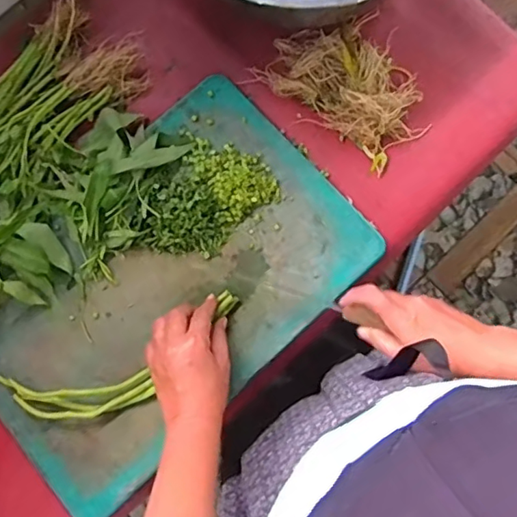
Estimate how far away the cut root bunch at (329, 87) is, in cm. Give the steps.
Opposite edges: (291, 36), (417, 139)
Real size ≈ 19.4 cm
Apparent size = √((417 - 291)² + (139 - 36)²) = 163 px
Focal length ≈ 550 px
Depth = focal length · real size / apparent size = 550 · 19.4 / 163 = 65.5 cm
